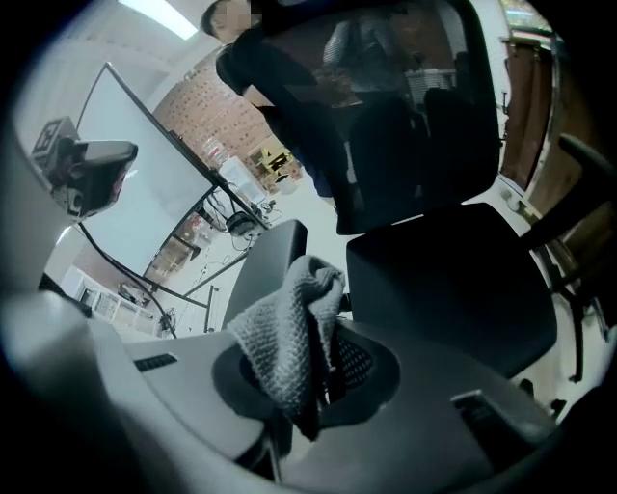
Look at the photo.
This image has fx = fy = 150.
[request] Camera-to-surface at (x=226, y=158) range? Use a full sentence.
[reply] The camera sees the surface at (x=226, y=158) at a depth of 2.46 m.
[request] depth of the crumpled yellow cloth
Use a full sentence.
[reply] The camera can't see the crumpled yellow cloth from here.
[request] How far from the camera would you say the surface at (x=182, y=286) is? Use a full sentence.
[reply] From where the picture was taken, the surface at (x=182, y=286) is about 2.67 m away.
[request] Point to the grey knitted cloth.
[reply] (x=288, y=338)
